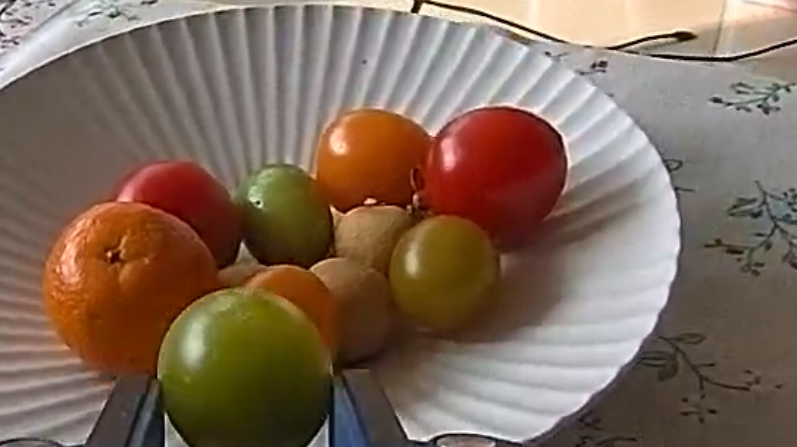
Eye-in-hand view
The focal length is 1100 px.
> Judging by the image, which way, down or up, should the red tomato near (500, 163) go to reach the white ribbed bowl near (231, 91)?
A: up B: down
A
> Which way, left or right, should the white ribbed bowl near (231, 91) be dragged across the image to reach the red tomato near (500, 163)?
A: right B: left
A
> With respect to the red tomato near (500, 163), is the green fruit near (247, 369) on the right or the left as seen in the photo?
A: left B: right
A
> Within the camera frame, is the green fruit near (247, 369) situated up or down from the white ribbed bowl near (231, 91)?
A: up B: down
B
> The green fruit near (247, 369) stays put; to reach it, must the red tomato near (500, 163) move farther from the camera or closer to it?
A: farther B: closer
B
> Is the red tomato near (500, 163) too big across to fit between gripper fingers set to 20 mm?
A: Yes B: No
A
